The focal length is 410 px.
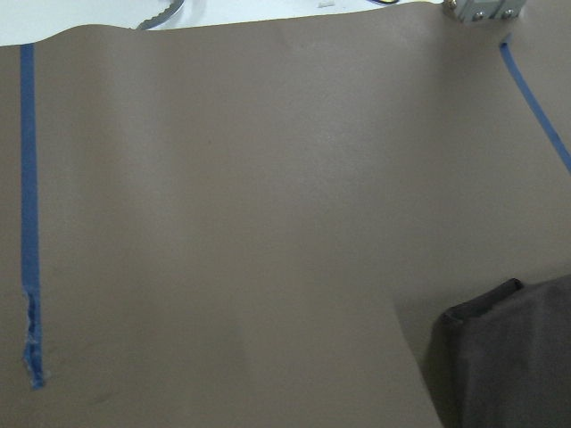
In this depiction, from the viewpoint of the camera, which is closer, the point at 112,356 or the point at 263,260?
the point at 112,356

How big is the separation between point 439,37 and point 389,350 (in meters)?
0.286

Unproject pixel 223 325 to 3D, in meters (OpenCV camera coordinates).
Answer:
(-0.038, 0.066, 0.251)

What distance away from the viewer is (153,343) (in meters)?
0.242

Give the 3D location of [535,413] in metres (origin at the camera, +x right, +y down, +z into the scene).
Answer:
(0.151, 0.119, 0.249)

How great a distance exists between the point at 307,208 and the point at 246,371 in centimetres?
11.4

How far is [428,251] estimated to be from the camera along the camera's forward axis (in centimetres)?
28.8

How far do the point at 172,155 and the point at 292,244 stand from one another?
106 millimetres

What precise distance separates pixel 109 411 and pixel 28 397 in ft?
0.145

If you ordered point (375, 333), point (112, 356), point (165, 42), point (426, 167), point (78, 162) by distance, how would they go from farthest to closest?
1. point (165, 42)
2. point (426, 167)
3. point (78, 162)
4. point (375, 333)
5. point (112, 356)

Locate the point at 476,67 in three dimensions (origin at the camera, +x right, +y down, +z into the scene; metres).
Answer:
(0.169, -0.133, 0.368)

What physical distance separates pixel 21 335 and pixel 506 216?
0.328 meters

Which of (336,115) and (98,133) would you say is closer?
(98,133)

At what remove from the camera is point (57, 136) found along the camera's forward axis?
0.950 ft

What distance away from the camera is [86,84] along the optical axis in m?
0.311

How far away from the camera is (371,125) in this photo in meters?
0.328

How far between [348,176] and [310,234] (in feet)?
0.186

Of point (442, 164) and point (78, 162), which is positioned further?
point (442, 164)

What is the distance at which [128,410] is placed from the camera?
0.226m

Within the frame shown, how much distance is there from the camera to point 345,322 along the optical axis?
0.260 metres

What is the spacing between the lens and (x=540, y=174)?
0.326 metres

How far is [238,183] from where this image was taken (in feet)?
0.958

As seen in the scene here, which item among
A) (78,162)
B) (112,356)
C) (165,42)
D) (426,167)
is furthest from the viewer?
(165,42)
